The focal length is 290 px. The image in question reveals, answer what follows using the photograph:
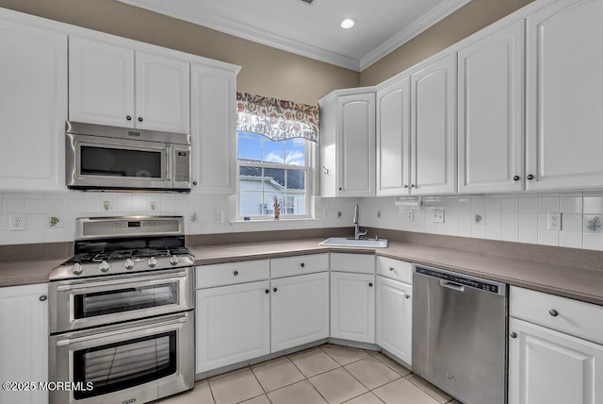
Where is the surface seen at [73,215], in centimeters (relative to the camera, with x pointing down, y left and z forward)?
(10, 168, 214)

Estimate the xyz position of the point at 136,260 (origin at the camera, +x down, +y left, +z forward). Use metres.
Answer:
(0.37, 1.03, 1.83)

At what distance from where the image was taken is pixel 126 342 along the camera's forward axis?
70.7 inches

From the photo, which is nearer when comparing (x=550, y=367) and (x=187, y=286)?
(x=550, y=367)

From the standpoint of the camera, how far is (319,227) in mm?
3225

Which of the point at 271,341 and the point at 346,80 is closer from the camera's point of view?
the point at 271,341

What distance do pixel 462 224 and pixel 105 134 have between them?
2.73m

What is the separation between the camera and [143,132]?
209 cm

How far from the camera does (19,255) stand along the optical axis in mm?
1979

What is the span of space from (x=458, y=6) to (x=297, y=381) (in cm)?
317

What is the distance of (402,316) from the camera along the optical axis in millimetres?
2178

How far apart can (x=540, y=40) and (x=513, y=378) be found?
1826mm

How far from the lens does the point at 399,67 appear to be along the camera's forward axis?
2.95 m

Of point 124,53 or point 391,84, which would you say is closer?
point 124,53

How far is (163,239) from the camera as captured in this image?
2.38 metres

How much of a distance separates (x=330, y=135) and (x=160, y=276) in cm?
202

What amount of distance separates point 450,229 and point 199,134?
7.24ft

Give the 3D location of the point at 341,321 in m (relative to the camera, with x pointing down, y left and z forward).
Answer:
(1.03, -0.34, 2.51)

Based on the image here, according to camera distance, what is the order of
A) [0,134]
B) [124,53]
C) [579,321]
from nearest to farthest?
[579,321] → [0,134] → [124,53]

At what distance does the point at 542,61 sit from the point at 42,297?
302cm

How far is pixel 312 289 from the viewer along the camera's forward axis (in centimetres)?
244

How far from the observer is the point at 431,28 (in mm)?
2625

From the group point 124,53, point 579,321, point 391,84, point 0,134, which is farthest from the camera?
point 391,84
